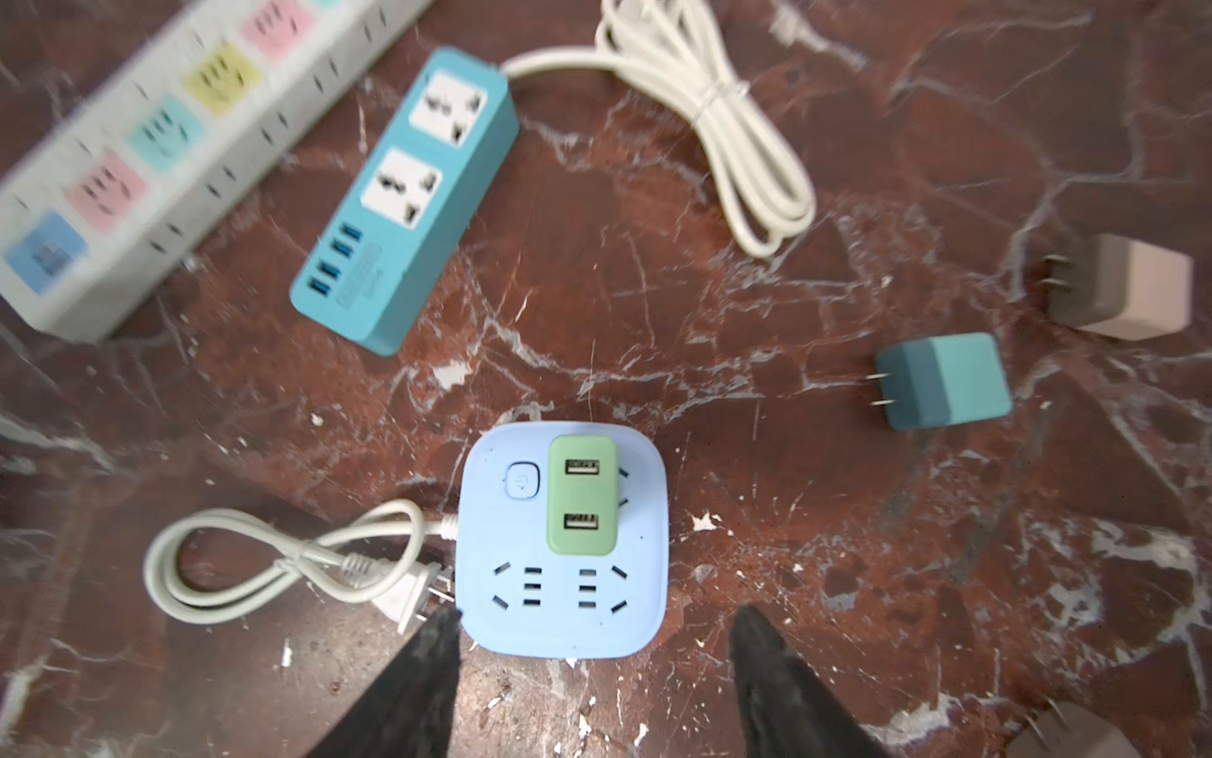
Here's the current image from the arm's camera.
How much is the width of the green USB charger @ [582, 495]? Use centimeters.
2.6 cm
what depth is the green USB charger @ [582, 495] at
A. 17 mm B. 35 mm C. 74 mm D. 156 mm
D
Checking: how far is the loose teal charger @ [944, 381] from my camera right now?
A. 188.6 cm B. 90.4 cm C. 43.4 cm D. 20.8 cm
D
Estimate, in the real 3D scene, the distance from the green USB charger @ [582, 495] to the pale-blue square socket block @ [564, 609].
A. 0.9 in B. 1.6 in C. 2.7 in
C
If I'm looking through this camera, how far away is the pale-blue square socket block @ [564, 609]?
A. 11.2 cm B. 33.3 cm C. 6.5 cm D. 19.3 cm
D
